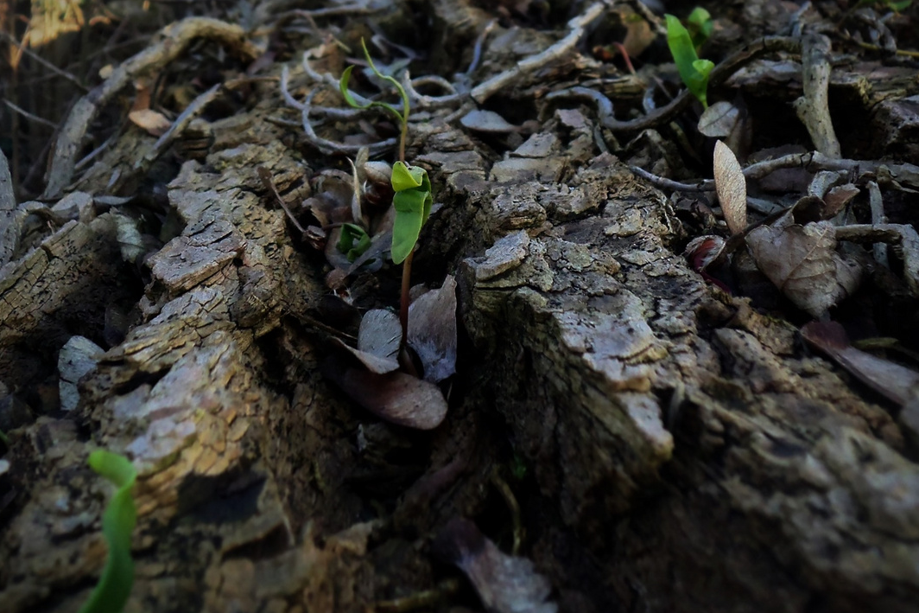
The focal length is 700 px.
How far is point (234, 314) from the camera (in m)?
0.15
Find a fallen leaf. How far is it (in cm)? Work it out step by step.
Position in the image: (390, 395)
Opposite edges: (322, 369), (445, 415)
Apparent size = sqrt((445 - 322)**2 + (415 - 369)**2) = 131 px
Actual size ~ 2.7 cm
Distance from the camera = focal length * actual size / apparent size = 700 * 2.7 / 131 = 14.4 cm
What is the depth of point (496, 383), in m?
0.15
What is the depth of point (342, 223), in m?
0.18
